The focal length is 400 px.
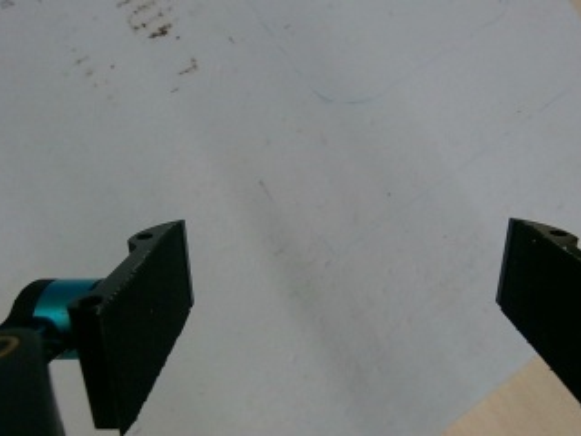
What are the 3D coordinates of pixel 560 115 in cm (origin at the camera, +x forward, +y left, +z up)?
(26.8, -18.8, 7.2)

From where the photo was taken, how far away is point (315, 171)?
25.4cm

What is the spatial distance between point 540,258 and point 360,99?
199 millimetres

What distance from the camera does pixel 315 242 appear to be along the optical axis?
0.807 feet

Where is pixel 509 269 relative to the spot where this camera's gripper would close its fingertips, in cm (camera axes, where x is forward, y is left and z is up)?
(-1.3, -4.4, -0.5)

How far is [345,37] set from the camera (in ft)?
0.889

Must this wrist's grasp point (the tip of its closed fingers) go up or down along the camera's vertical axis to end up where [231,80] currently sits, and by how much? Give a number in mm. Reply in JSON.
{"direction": "up", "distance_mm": 99}

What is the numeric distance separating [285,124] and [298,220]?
0.064m

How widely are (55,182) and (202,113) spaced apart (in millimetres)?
100

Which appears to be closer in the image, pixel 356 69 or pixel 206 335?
pixel 206 335

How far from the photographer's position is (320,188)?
0.826 ft

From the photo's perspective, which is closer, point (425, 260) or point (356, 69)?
point (425, 260)

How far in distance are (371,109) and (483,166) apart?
8.4 centimetres

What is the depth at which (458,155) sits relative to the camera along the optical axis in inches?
10.22

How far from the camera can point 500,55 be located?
274 mm

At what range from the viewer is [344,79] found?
0.265 m

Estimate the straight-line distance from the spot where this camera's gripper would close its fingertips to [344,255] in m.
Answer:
0.136

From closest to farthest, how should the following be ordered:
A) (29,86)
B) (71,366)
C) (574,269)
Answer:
1. (574,269)
2. (71,366)
3. (29,86)

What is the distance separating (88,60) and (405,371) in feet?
0.928

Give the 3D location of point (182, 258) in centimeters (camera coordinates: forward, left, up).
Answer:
(9.8, 2.7, -1.0)

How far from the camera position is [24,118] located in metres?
0.253

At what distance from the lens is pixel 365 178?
0.833 feet

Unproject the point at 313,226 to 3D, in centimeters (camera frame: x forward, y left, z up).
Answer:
(24.7, -1.4, -0.5)

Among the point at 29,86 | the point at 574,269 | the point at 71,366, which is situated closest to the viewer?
the point at 574,269

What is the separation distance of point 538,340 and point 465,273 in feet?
0.555

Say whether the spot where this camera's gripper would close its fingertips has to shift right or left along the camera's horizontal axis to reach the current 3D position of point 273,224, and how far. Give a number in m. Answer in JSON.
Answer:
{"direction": "left", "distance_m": 0.023}

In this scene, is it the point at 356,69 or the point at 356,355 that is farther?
the point at 356,69
